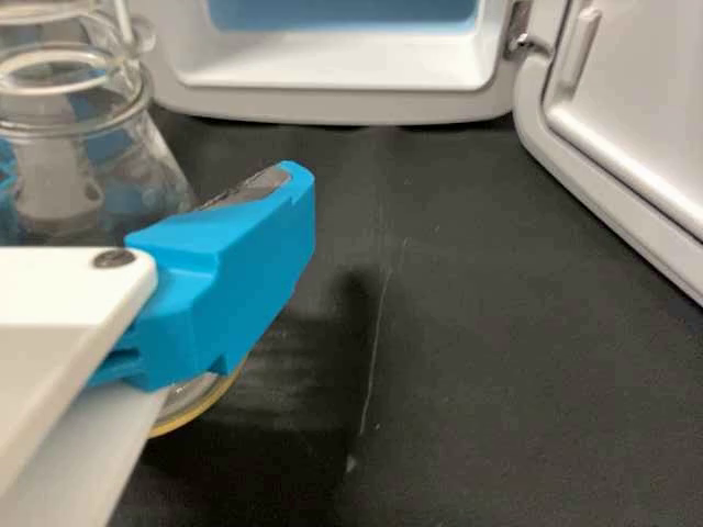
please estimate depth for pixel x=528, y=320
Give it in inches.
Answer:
8
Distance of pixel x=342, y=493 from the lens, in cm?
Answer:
17
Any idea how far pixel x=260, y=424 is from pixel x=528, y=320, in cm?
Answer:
12
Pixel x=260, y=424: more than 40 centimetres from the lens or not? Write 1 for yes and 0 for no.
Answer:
0
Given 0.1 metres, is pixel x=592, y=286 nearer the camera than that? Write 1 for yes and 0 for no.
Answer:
0
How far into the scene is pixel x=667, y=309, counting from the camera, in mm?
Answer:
218
